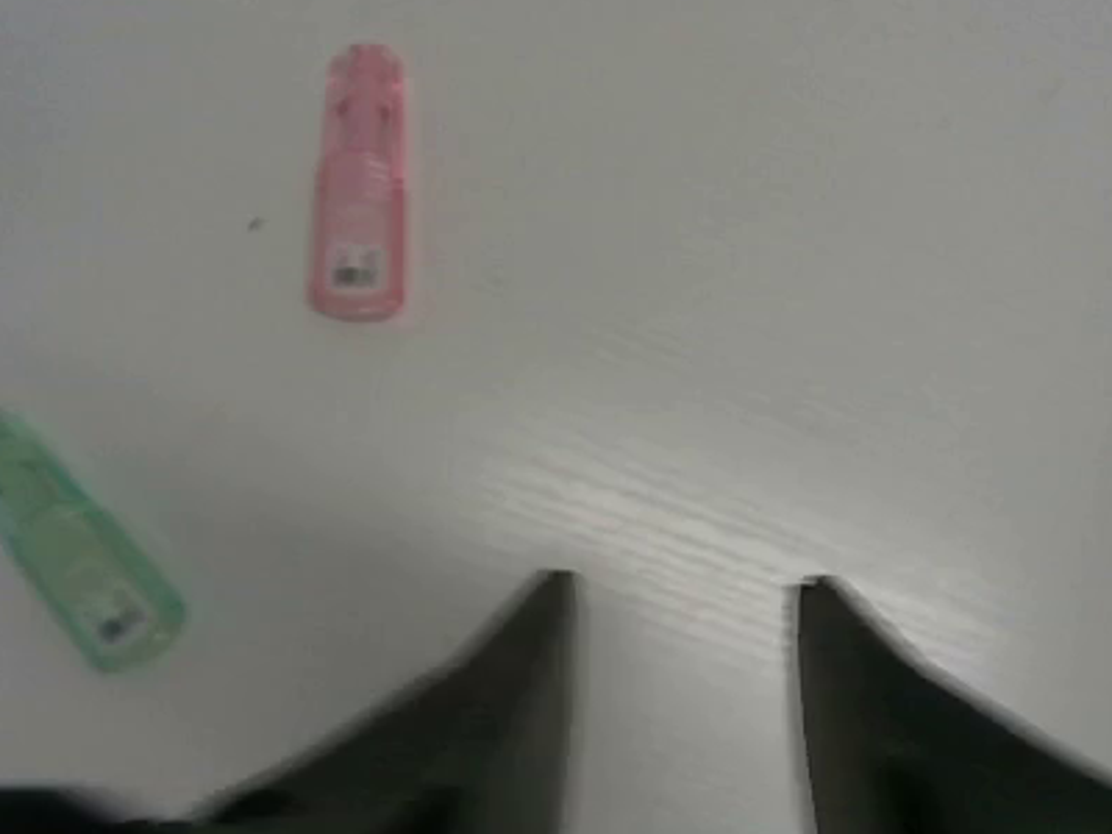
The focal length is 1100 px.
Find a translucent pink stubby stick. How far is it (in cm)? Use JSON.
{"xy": [362, 193], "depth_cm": 32.4}
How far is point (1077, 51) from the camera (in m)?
0.371
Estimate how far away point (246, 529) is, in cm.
31.7
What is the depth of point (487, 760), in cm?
8.4
